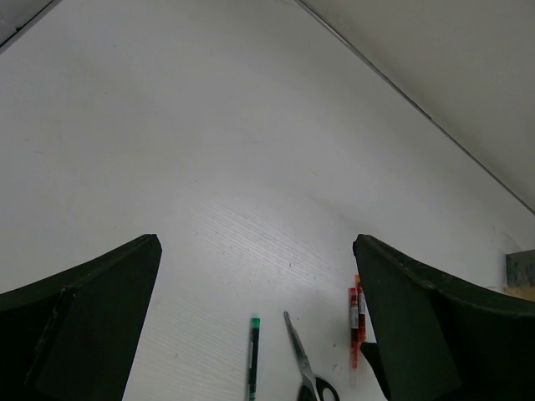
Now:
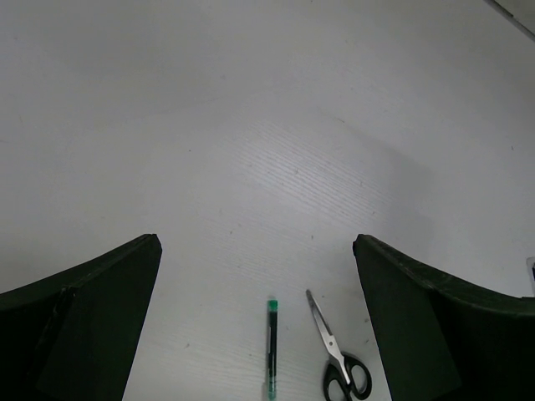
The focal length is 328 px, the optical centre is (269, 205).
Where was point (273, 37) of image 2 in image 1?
[265, 107]
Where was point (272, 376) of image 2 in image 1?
[252, 392]
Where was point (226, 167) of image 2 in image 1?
[223, 198]
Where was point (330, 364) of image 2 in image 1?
[304, 386]
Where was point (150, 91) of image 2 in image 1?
[169, 132]
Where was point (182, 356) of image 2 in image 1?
[170, 365]
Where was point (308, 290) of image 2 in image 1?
[285, 311]
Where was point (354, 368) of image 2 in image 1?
[324, 391]
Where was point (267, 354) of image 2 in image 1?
[248, 370]
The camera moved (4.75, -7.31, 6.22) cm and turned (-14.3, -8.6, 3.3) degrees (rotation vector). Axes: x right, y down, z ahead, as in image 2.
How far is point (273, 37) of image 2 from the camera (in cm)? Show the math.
Same point in image 1: (265, 107)
Lens distortion: small
Corrected for the turn = (265, 107) rotated by (14.3, 8.6, -3.3) degrees = (308, 6)
Disparity in x = 308 - 273 = 35 px
Pixels from centre = 308 - 269 = 39 px
Depth = (focal length · move right - pixels from centre · move ahead) / disparity = (328 · 4.75 - 39 · 6.22) / 35 = (1558 - 242.58) / 35 = 1315.42 / 35 = 37.6 cm
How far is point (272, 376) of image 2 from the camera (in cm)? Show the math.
Same point in image 1: (252, 392)
Lens distortion: small
Corrected for the turn = (252, 392) rotated by (14.3, 8.6, -3.3) degrees = (308, 295)
Disparity in y = 295 - 376 = -81 px
Pixels from centre = 295 - 205 = 90 px
Depth = (focal length · move down - pixels from centre · move ahead) / disparity = (328 · (-7.31) - 90 · 6.22) / (-81) = (-2397.68 - 559.8) / (-81) = -2957.48 / (-81) = 36.5 cm
